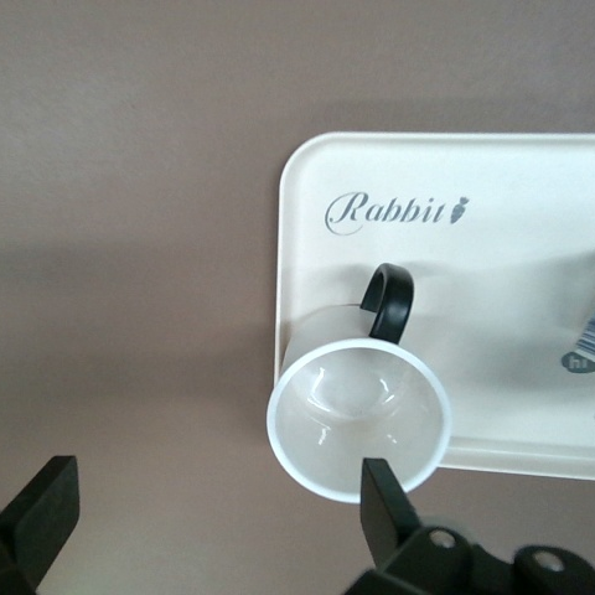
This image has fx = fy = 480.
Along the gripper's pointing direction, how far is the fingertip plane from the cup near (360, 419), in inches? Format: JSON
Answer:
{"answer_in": 6.8}
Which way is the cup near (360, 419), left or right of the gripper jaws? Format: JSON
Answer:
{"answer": "right"}
